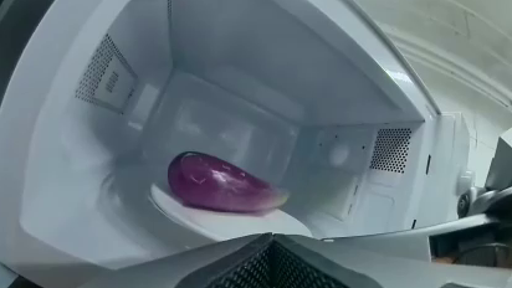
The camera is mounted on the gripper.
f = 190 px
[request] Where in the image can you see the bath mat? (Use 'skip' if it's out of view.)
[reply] skip
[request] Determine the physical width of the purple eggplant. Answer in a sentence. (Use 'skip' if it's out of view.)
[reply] The true width of the purple eggplant is 3.9 cm.
